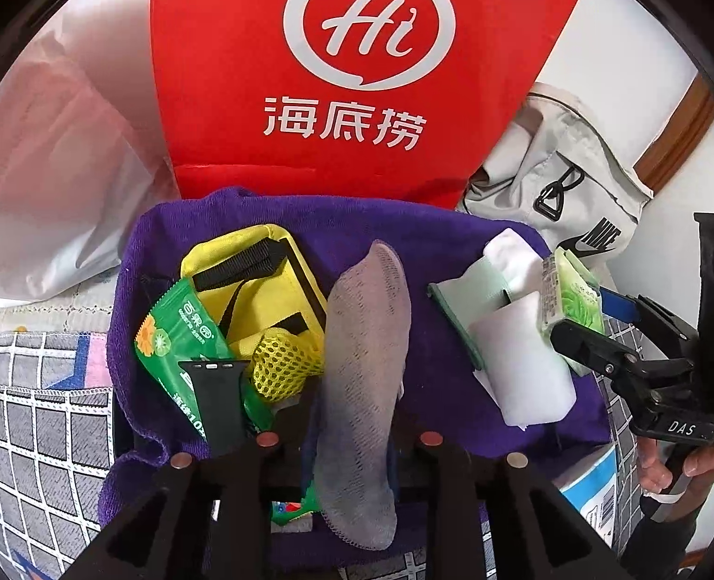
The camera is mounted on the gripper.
> If I drew a straight line from the purple towel located at (399, 232) to the yellow pouch located at (255, 278), how long would it be?
roughly 112 mm
> Checking: how far is the green snack packet located at (176, 334) from the black watch strap located at (218, 403)?
roughly 35 mm
> Depth order question: does the green snack packet located at (176, 334) come after the yellow pouch located at (255, 278) going away from the camera? (Y/N)
N
> Distance of the red paper bag located at (353, 97) from the lens?
roughly 133 mm
> Is it more than 230 mm from the camera to pixel (292, 527)? (Y/N)
N
> I'd like to know which is nearer the camera: the purple towel located at (399, 232) or pixel (295, 441).
pixel (295, 441)
